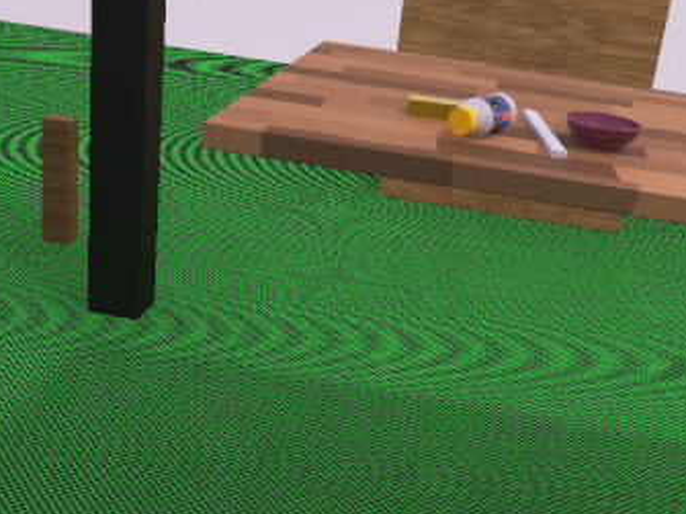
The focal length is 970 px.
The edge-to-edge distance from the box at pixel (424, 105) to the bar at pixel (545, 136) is 8.0 centimeters.
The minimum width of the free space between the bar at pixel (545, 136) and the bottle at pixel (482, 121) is 3.2 centimeters.
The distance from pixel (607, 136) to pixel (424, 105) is 22.1 centimeters.
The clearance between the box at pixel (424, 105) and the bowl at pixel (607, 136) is 11.5 centimeters.
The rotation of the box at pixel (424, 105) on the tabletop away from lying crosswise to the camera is 5°.
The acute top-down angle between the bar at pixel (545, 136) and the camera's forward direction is 2°.
